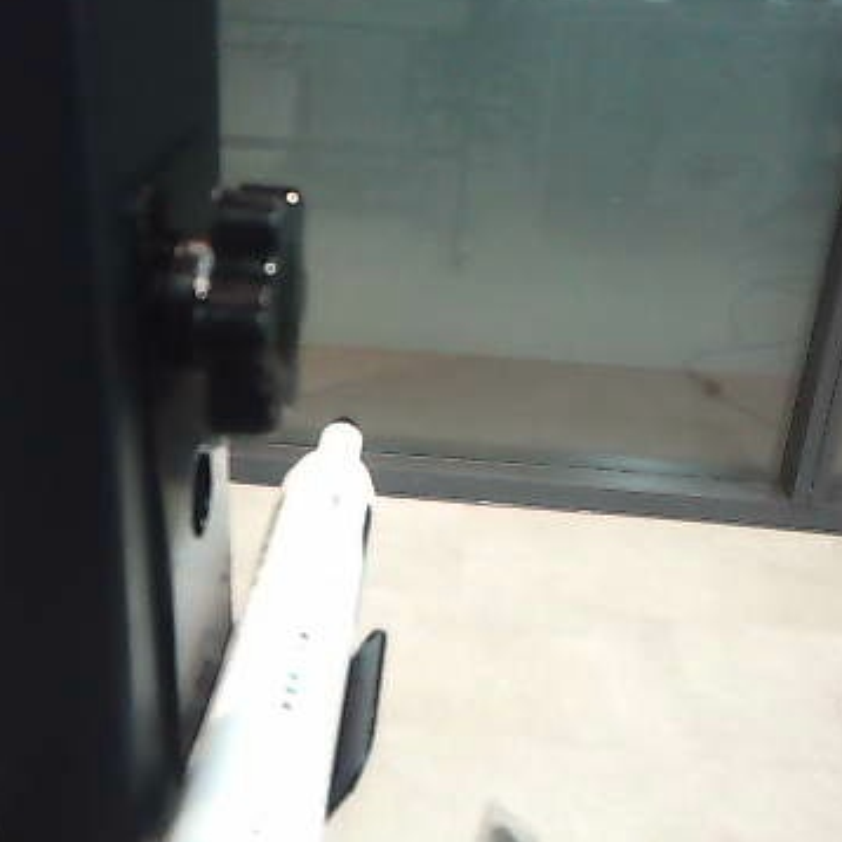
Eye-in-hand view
<question>Next: overall length of the black knob at 234,292. (in cm)</question>
<answer>About 2.1 cm.</answer>
